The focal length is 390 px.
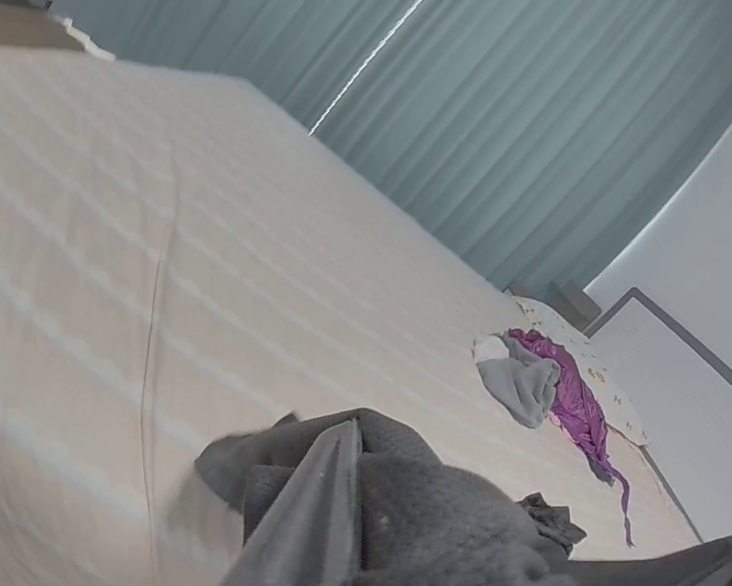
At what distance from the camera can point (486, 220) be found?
191.0 centimetres

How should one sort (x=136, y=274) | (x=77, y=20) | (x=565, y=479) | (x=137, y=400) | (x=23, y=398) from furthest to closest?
(x=77, y=20), (x=565, y=479), (x=136, y=274), (x=137, y=400), (x=23, y=398)

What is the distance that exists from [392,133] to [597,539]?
5.474 feet

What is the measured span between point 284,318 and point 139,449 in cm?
25.3

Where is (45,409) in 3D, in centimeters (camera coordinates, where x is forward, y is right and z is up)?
(21.5, -21.0, -8.4)

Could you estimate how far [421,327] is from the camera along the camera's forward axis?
0.770 meters

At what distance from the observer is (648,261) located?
1747 mm

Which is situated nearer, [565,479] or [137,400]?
[137,400]

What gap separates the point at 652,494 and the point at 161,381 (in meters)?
1.369

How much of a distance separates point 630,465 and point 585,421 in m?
0.412

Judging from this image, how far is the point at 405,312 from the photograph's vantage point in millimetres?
766

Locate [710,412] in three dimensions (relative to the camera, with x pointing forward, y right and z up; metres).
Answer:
(1.093, 1.192, -0.463)

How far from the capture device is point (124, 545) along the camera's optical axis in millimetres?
217

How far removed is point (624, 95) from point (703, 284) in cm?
98.2

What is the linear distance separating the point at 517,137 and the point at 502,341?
120.5 cm

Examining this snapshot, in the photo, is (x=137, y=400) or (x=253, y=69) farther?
(x=253, y=69)

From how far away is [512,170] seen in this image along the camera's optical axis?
1.787 metres

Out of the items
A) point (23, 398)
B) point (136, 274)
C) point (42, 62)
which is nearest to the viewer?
point (23, 398)

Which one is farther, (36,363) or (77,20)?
(77,20)

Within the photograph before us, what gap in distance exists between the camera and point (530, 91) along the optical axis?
1.599 meters

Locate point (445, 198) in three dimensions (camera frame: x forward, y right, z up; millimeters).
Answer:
(1866, 390, 459)

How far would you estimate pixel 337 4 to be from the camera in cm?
144.8

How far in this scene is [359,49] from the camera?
5.064ft
